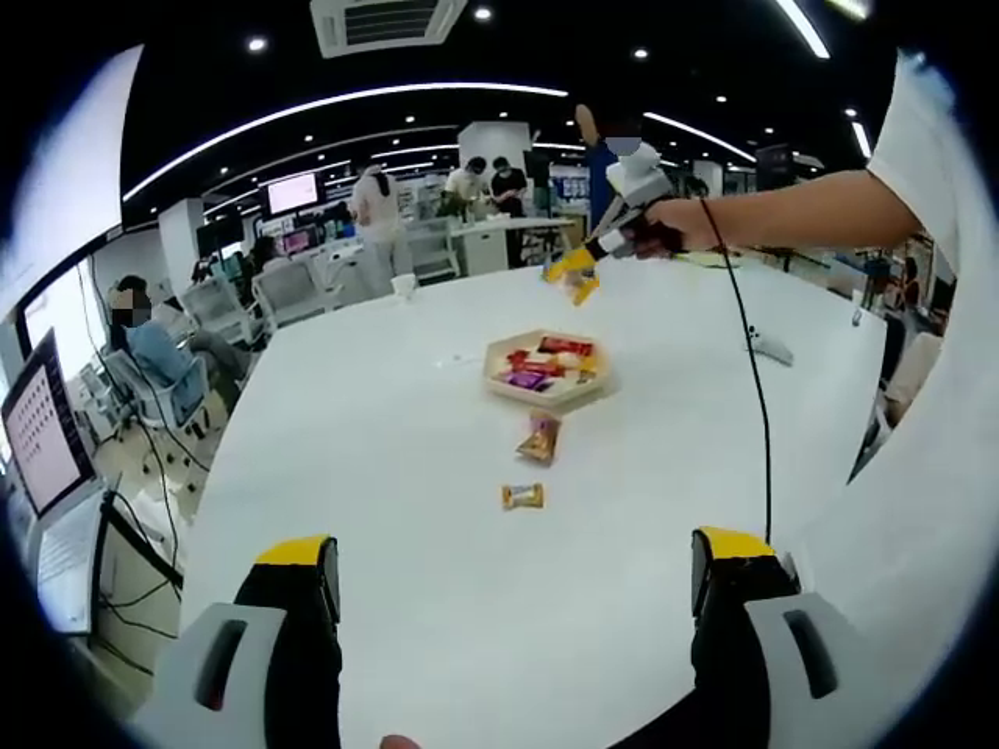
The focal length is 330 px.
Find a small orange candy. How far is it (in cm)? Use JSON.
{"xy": [522, 496], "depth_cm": 32.5}
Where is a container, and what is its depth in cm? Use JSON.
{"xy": [547, 370], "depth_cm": 51.2}
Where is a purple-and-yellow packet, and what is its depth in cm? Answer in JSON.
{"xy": [539, 439], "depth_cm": 37.7}
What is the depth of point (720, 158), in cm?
391.0
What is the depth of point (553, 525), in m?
0.299
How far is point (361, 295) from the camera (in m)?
2.382
